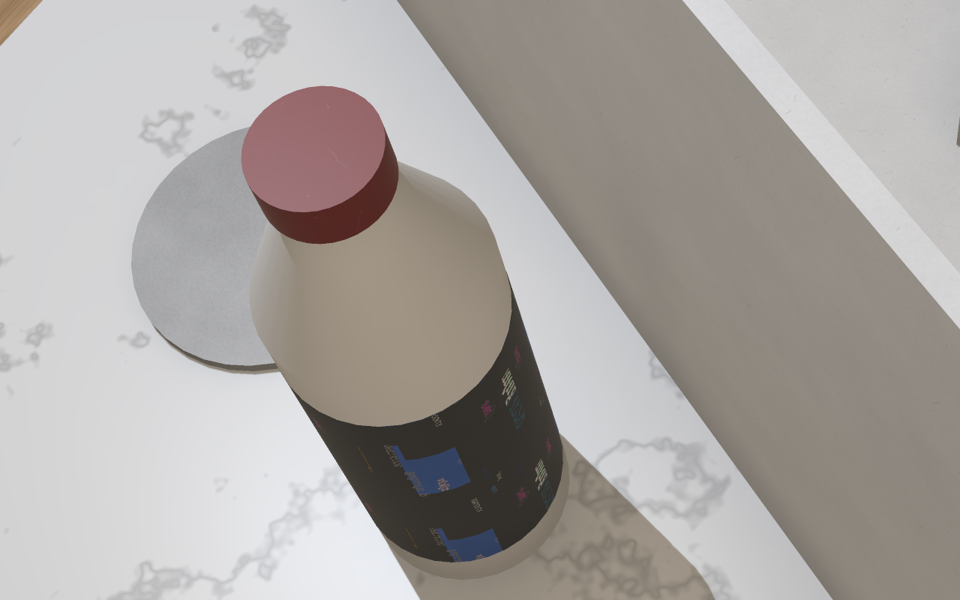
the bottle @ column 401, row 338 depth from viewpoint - 39.1 centimeters
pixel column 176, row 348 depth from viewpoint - 56.2 centimeters
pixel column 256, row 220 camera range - 57.4 centimeters
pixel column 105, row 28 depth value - 62.6 centimeters
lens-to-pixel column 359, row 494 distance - 47.8 centimeters
